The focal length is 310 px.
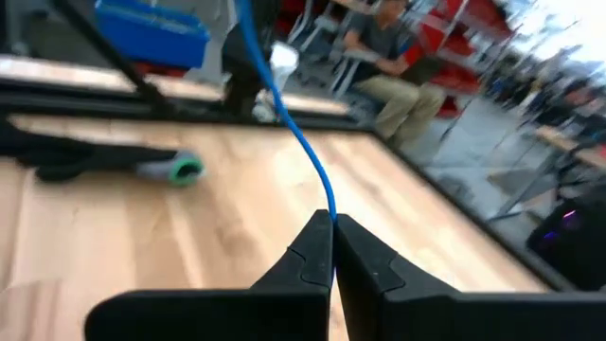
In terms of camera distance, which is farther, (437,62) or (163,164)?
(437,62)

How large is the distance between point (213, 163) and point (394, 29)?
2291mm

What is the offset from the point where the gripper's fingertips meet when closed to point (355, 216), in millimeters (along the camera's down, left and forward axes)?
(52, -70, 376)

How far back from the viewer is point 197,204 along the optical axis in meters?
0.386

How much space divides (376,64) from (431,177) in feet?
5.307

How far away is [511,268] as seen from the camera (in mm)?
524

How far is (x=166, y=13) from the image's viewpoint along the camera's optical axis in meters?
1.862

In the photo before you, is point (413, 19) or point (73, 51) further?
point (413, 19)

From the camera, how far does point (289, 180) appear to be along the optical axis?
503 mm

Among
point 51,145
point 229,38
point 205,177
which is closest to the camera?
point 51,145

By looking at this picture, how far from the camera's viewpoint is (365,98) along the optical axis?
221.0cm

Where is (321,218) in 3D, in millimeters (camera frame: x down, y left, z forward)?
(15, -6, 99)

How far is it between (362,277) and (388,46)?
2.488m

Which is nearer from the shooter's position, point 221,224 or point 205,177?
point 221,224

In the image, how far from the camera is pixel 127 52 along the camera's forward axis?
1.636 m

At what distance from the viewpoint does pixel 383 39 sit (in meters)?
2.240

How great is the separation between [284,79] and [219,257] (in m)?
1.623

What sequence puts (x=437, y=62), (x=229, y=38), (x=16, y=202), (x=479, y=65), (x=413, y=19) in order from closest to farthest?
1. (x=16, y=202)
2. (x=229, y=38)
3. (x=437, y=62)
4. (x=413, y=19)
5. (x=479, y=65)

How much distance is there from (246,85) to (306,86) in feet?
10.189

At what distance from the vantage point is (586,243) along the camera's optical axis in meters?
1.962

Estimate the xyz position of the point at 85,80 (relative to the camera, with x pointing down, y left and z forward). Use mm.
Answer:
(-157, 375, 520)

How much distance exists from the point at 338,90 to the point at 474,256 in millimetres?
1939

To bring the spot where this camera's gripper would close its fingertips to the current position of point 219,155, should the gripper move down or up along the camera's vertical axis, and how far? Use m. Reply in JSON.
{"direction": "up", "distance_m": 0.044}

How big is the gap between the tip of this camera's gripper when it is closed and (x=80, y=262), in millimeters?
278

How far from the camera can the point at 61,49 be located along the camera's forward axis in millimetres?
2095

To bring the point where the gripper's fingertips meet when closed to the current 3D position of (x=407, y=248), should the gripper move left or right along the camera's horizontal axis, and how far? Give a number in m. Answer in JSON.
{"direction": "right", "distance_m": 0.146}

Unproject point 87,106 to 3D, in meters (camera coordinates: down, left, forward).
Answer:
(-0.096, 0.318, 0.445)
